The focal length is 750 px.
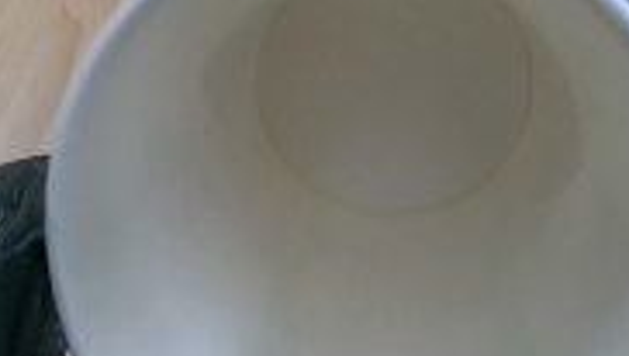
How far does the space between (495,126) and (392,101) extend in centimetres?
1.9

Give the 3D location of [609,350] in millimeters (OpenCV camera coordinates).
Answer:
(33, 19, 84)

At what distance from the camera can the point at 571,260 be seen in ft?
0.316

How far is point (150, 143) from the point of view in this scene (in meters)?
0.090

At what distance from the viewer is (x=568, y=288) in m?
0.095

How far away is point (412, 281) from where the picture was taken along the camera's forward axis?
0.422 feet

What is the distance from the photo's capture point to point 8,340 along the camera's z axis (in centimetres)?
8.0

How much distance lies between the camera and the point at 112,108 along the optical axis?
77 millimetres

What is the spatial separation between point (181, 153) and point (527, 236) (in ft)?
0.164

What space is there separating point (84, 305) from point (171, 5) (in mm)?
33

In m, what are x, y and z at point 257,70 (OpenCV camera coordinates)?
(-0.011, -0.020, 0.139)

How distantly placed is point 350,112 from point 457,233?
1.23 inches

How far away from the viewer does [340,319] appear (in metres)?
0.124

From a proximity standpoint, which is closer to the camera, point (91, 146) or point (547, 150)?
point (91, 146)

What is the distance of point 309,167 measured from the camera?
14.2 cm

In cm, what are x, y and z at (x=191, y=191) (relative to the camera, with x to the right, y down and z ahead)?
(-1.7, 0.2, 10.2)

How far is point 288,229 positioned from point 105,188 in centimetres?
4.8

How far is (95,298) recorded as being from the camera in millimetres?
81

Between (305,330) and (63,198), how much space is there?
0.188 ft
